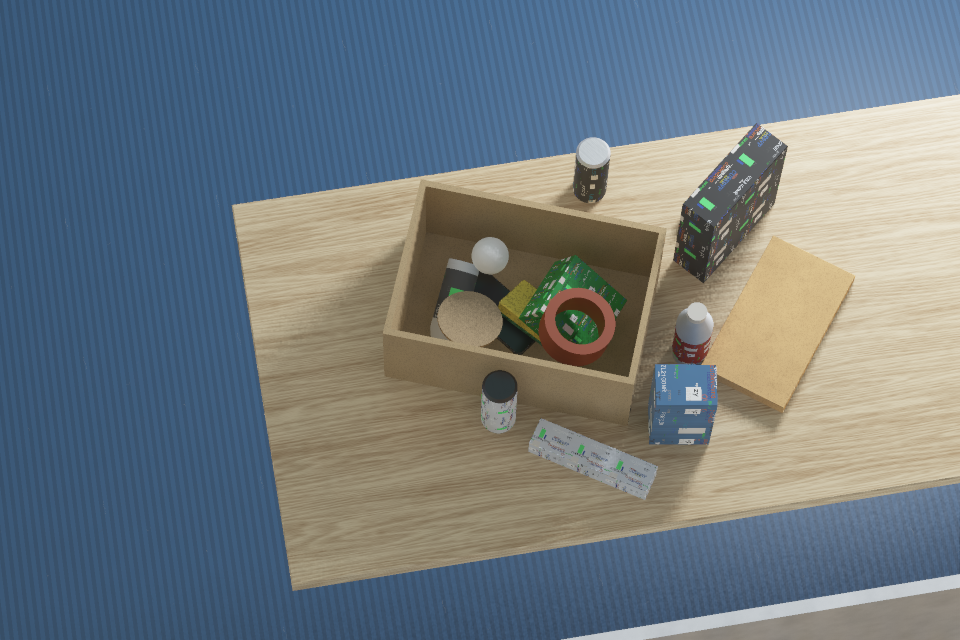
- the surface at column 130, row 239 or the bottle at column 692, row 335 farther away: surface at column 130, row 239
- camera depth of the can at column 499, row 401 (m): 4.6
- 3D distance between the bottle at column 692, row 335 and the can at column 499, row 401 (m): 0.3
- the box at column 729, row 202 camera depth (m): 4.7
